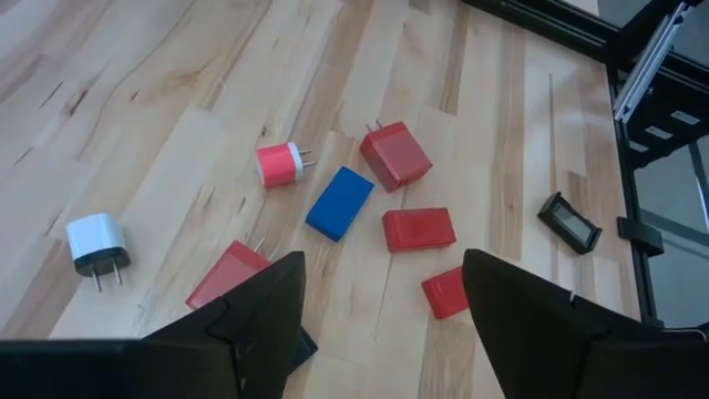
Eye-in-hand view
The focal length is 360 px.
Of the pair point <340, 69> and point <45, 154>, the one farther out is point <340, 69>.
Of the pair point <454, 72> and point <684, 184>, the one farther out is point <684, 184>.
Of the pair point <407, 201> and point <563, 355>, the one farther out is point <407, 201>.
